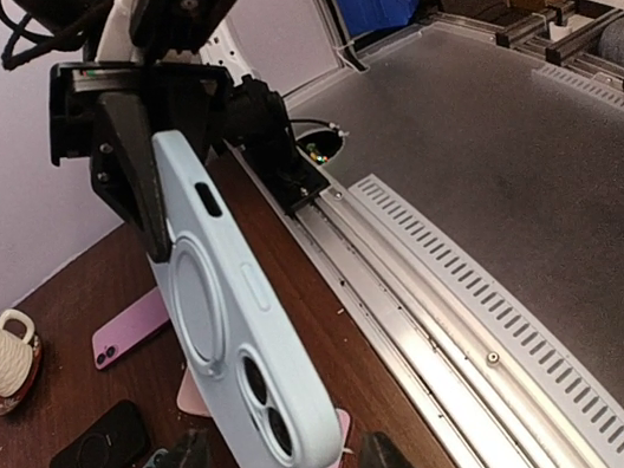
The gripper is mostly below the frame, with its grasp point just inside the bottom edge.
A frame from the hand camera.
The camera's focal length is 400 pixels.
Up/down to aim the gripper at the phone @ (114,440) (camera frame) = Down.
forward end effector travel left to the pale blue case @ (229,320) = 4.0 cm.
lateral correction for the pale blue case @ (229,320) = 1.8 cm left.
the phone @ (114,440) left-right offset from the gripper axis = 18.5 cm left.
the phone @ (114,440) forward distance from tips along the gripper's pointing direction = 18.6 cm.
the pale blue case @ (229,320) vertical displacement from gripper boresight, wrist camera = 1.4 cm up.
